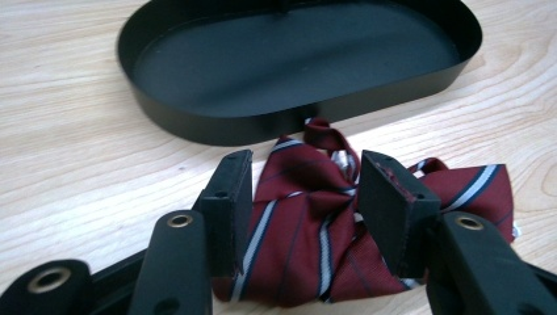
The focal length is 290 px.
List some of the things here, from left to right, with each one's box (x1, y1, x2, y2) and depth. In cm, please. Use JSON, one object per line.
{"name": "black oval tray", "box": [118, 0, 482, 146], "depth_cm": 22.6}
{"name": "dark red striped necktie", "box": [213, 118, 512, 307], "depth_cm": 14.3}

